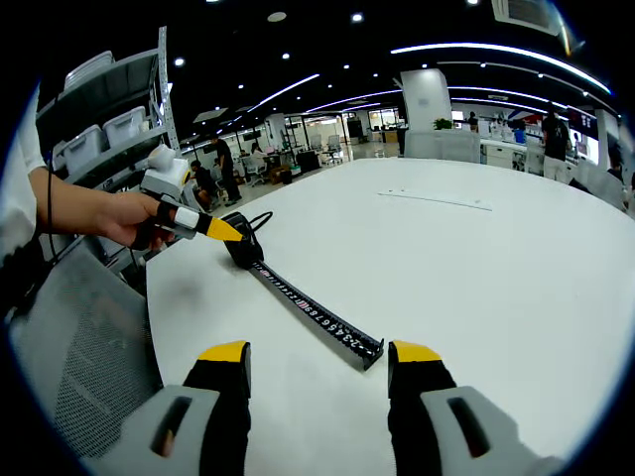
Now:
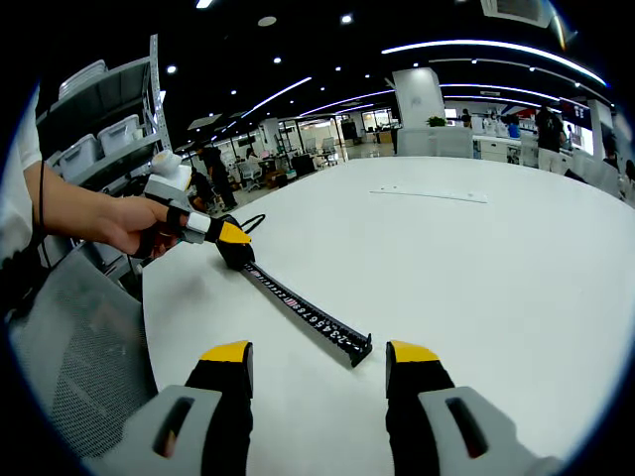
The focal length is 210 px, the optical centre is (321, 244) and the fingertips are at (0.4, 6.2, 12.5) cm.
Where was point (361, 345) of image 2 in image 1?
[373, 350]
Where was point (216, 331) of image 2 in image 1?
[223, 329]
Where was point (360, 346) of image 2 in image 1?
[372, 350]
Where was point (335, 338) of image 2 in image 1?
[348, 342]
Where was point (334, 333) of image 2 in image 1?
[347, 337]
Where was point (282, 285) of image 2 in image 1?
[293, 286]
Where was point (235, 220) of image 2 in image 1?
[244, 217]
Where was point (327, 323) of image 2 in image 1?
[340, 327]
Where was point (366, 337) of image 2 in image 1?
[379, 342]
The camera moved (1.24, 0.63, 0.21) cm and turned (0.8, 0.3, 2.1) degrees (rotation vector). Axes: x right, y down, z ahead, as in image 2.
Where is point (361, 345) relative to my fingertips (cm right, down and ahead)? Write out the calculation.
Same point in image 1: (373, 350)
Lens distortion: too large to triangulate
Depth ≈ 15.0 cm
Right of the camera ≈ 3.2 cm
Down from the camera ≈ 8.0 cm
Offset = (right, down, depth) - fingertips = (3.2, 8.0, 15.0) - (0.4, 6.2, 12.5) = (2.8, 1.8, 2.5) cm
Between the fingers? no
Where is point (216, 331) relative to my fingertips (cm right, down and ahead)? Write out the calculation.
Same point in image 1: (223, 329)
Lens distortion: too large to triangulate
Depth ≈ 21.1 cm
Right of the camera ≈ -12.4 cm
Down from the camera ≈ 10.3 cm
Offset = (right, down, depth) - fingertips = (-12.4, 10.3, 21.1) - (0.4, 6.2, 12.5) = (-12.8, 4.1, 8.6) cm
Between the fingers? no
